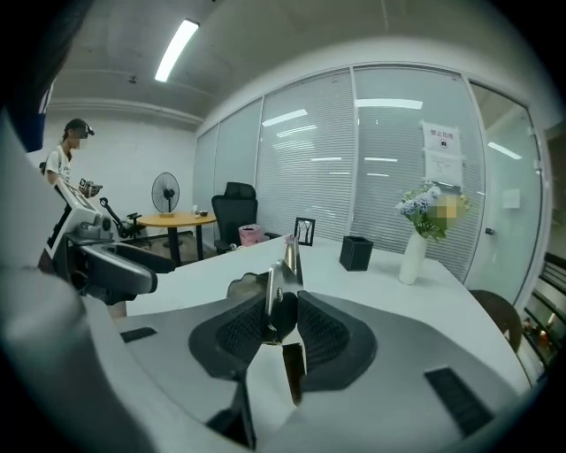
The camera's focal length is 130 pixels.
Judge whether the spot at pixel (355, 140) lies more than 0.5m away from the camera.
a: Yes b: No
Answer: a: Yes
For this image, is the spot at pixel (330, 141) less than 0.6m away from the camera?
a: No b: Yes
Answer: a: No
Estimate the camera's range to the spot at pixel (194, 197).
a: 2.73m b: 1.87m
Answer: a: 2.73m
